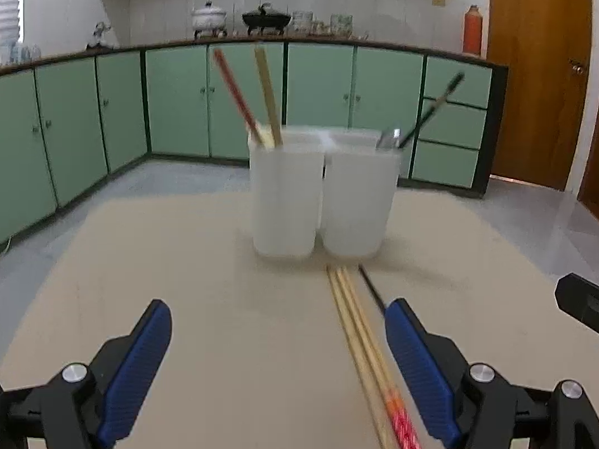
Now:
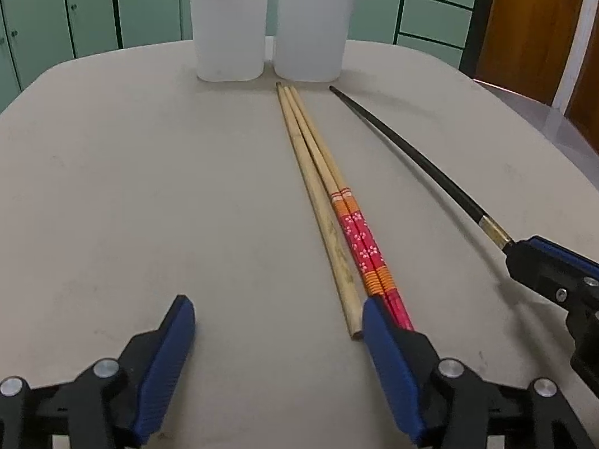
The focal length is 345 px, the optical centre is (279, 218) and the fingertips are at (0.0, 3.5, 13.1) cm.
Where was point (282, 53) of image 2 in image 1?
[332, 232]
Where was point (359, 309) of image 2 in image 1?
out of view
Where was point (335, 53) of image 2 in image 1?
[379, 232]
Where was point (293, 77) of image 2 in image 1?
[341, 253]
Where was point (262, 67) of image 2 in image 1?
[313, 242]
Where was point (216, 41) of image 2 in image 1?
[274, 221]
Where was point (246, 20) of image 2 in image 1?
[301, 204]
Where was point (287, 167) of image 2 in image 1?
[342, 364]
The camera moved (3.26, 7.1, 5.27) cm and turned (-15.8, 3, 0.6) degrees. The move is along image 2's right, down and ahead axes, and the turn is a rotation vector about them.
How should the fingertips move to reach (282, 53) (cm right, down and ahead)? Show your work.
Match in image 1: (332, 232)
Lens distortion: too large to triangulate
Depth by eye ≈ 29.6 cm
Right of the camera ≈ 0.3 cm
Down from the camera ≈ -15.4 cm
Offset = (right, down, depth) - fingertips = (0.3, -15.4, 29.6) - (0.0, 3.5, 13.1) = (0.3, -18.9, 16.5) cm
Is that point where the fingertips would close? no
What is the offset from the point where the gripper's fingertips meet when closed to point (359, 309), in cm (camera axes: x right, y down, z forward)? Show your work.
Match in image 1: out of view, so can't triangulate
Depth by eye ≈ 13.0 cm
Right of the camera ≈ 3.2 cm
Down from the camera ≈ 3.6 cm
Offset = (right, down, depth) - fingertips = (3.2, 3.6, 13.0) - (0.0, 3.5, 13.1) = (3.2, 0.1, -0.1) cm
Is that point where the fingertips would close? maybe
